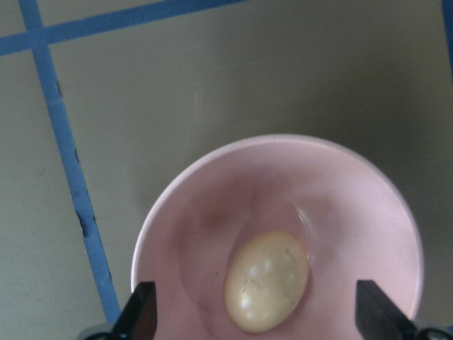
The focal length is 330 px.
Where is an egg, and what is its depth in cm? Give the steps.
Location: (266, 276)
Edges: (235, 325), (293, 237)
Size in the image = sqrt((293 - 235)^2 + (325 - 237)^2) = 105 px
Physical size: about 5.9 cm
Distance = focal length * physical size / size in the image = 330 * 5.9 / 105 = 18.5 cm
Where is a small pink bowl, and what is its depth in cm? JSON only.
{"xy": [302, 185], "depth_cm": 18.4}
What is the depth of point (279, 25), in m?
0.19
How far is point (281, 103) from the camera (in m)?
0.20
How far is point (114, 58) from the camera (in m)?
0.19
